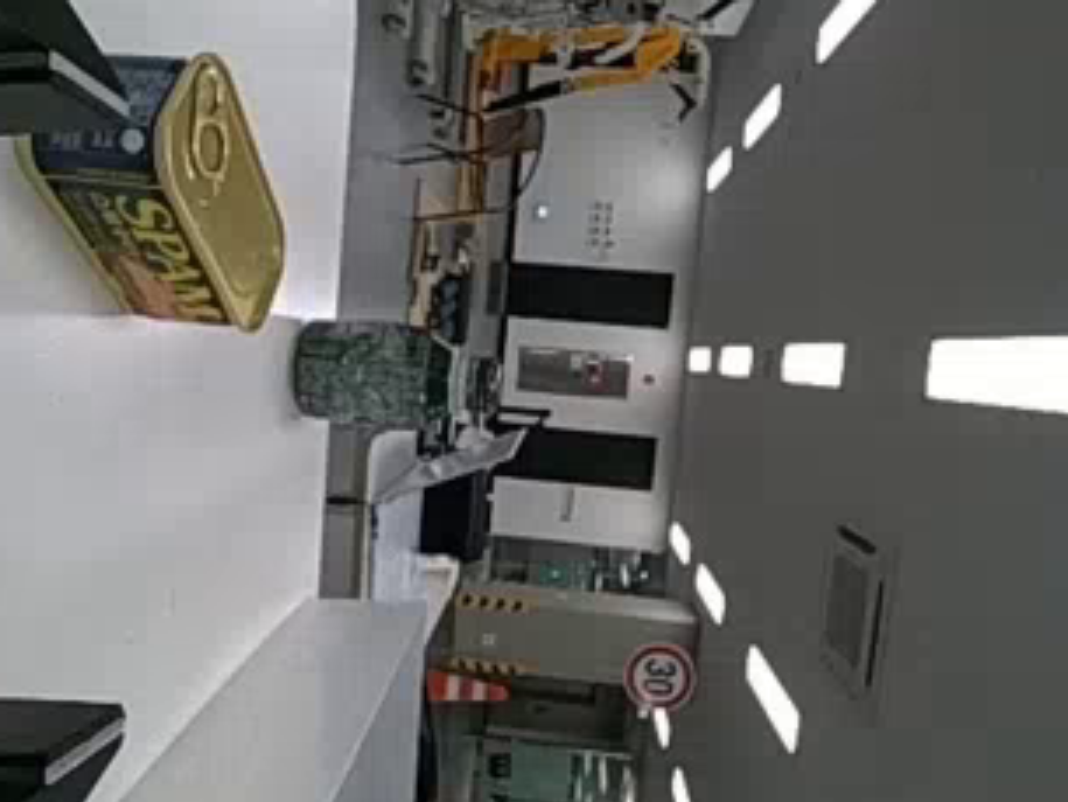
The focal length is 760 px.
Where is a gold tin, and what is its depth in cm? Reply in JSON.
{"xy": [155, 187], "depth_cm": 22.7}
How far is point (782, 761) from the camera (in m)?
5.01
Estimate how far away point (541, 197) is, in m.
8.60
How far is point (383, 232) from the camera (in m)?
4.23
